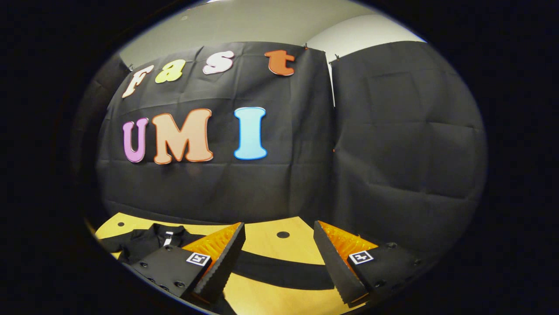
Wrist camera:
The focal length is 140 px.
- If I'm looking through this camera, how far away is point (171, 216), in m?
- About 0.625 meters from the camera.
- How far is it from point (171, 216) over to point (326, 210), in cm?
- My estimate is 95.0 centimeters.
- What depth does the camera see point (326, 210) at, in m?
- Somewhere near 0.853 meters.
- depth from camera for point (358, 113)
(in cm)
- Somewhere near 71.8 centimeters.
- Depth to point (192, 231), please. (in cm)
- 49.5 centimeters or so.
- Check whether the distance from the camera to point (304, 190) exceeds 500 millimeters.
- Yes.
